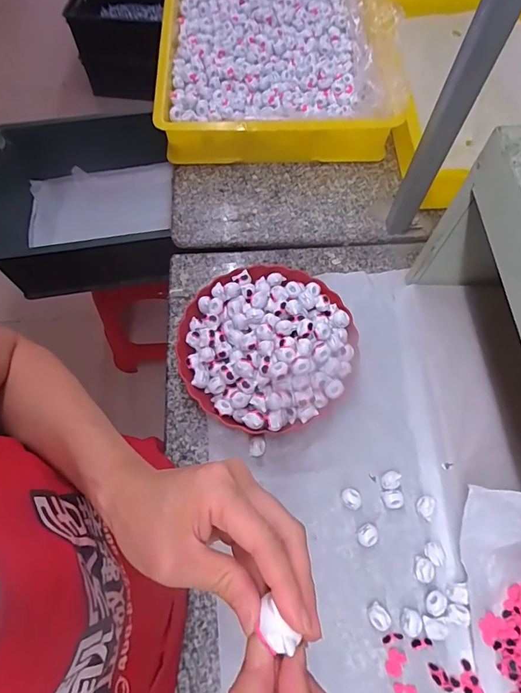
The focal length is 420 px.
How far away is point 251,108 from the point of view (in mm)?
729

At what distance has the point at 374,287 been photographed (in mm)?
673

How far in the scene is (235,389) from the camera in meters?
0.557

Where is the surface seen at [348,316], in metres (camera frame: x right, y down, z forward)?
(0.123, -0.044, 0.600)

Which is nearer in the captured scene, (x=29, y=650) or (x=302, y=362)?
(x=29, y=650)

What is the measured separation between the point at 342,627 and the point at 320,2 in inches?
42.64

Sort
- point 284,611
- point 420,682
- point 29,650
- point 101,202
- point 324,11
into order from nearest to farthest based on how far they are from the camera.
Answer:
point 29,650 → point 284,611 → point 420,682 → point 324,11 → point 101,202

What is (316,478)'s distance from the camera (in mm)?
559

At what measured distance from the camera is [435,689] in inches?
18.88

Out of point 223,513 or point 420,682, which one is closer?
point 223,513

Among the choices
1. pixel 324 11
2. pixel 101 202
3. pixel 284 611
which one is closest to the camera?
pixel 284 611

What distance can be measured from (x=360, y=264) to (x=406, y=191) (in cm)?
13.1

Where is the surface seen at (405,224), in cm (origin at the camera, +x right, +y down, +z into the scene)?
(23.4, -20.0, 68.7)

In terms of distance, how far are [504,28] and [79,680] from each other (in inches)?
24.34

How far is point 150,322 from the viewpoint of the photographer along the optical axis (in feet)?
3.810

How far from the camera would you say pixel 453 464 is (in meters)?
0.559

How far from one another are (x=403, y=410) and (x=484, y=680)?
0.301m

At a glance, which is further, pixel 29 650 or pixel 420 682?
pixel 420 682

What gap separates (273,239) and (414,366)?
0.991 feet

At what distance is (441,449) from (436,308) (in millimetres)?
213

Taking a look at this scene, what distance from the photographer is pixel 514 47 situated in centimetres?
80.7

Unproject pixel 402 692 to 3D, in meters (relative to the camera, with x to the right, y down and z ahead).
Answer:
(0.153, 0.373, 0.479)

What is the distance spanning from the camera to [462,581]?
514 millimetres
